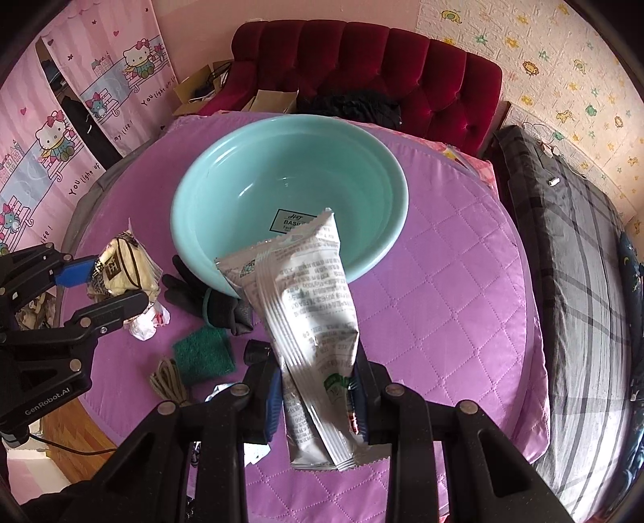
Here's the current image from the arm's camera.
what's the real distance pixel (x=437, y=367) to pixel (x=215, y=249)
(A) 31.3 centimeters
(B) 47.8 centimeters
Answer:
(A) 31.3 centimeters
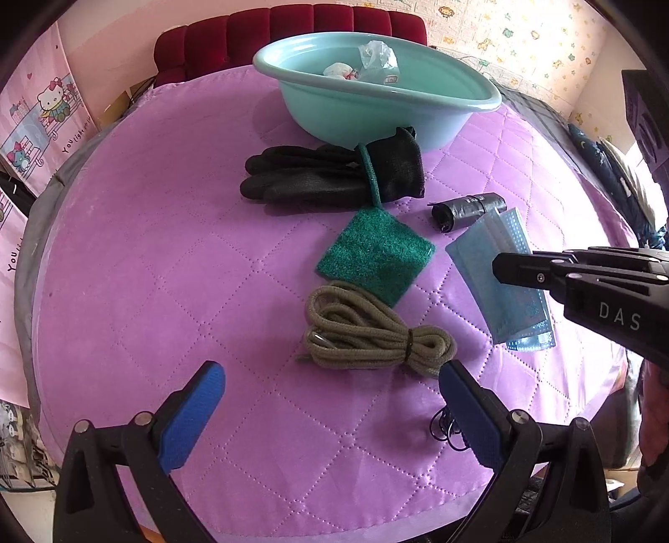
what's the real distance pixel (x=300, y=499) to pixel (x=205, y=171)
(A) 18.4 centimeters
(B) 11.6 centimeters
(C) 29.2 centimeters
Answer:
(C) 29.2 centimeters
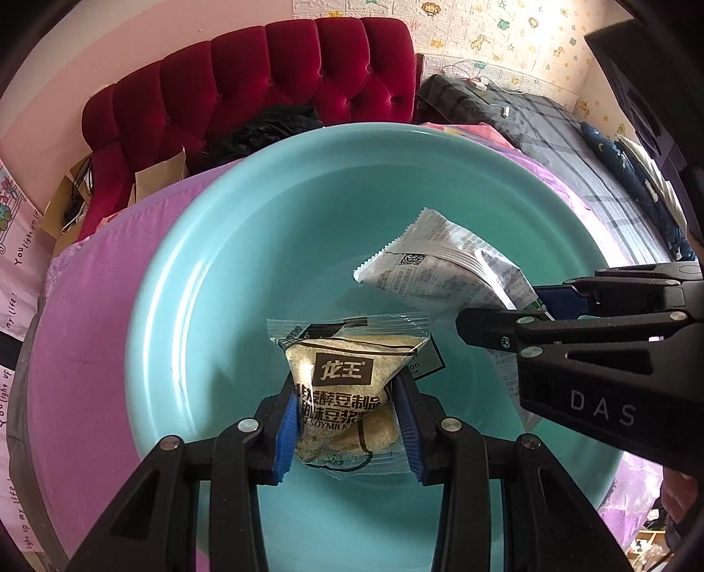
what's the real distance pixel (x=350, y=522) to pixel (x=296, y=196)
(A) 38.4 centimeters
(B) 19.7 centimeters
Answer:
(B) 19.7 centimeters
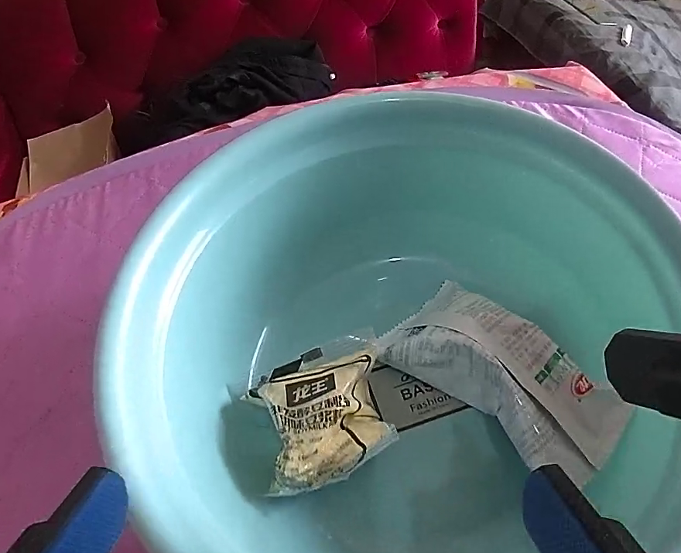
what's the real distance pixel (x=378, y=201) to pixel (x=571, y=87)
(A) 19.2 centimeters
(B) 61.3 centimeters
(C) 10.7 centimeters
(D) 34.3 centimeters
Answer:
(D) 34.3 centimeters
